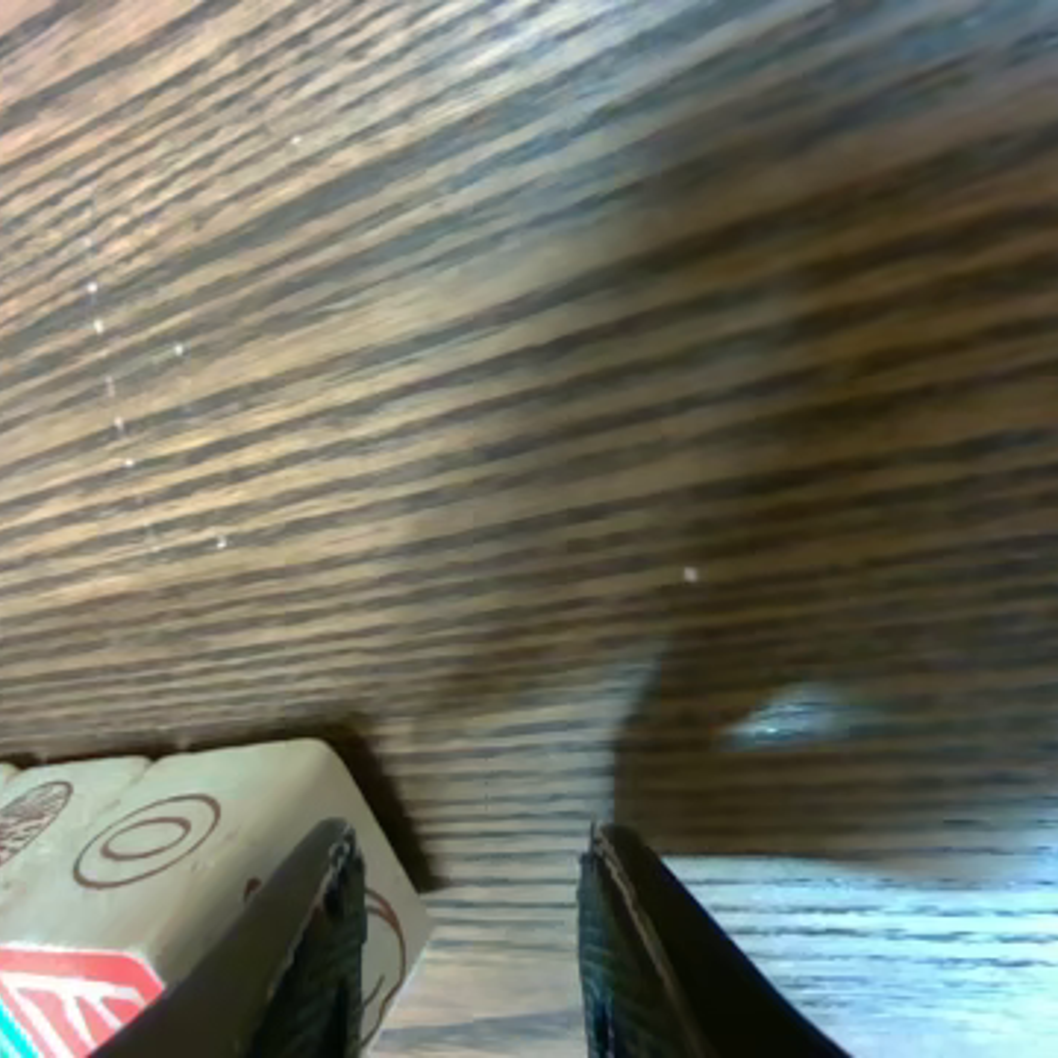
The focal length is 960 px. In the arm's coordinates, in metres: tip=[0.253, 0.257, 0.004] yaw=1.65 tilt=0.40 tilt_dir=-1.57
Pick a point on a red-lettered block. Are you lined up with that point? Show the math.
Red-lettered block: at (77, 994)
Where the gripper would land: (509, 795)
Offset right in the image ≈ -0.034 m
Offset up in the image ≈ -0.013 m
Image right, in the arm's axes = (cos(yaw), sin(yaw)) = (cos(1.65), sin(1.65)) = (-0.079, 0.997)
Image up, in the arm's axes = (-sin(yaw), cos(yaw)) = (-0.997, -0.079)
Move = offset right × image right + offset up × image up = -0.034 × (-0.079, 0.997) + (-0.013) × (-0.997, -0.079) = (0.016, -0.033) m
New position = tip + move = (0.253, 0.257) + (0.016, -0.033) = (0.269, 0.224) m
Length of the move = √(0.016² + (-0.033)²) = 0.037 m
Lined up (within 0.02 m)? 0.037 ≥ 0.02, so no
